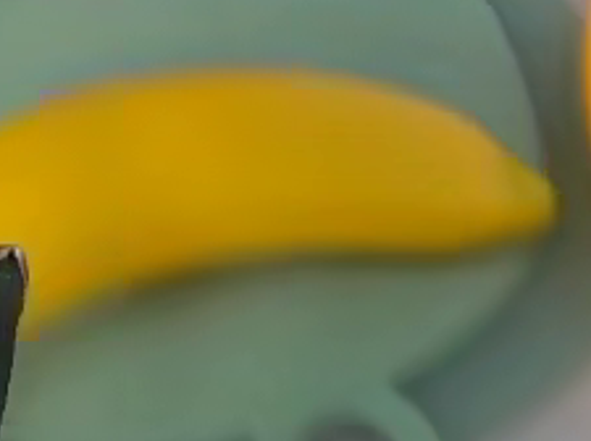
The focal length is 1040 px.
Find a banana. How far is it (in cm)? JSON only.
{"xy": [148, 177], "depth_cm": 17.1}
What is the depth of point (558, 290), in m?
0.204
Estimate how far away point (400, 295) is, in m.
0.197
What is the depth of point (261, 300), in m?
0.193
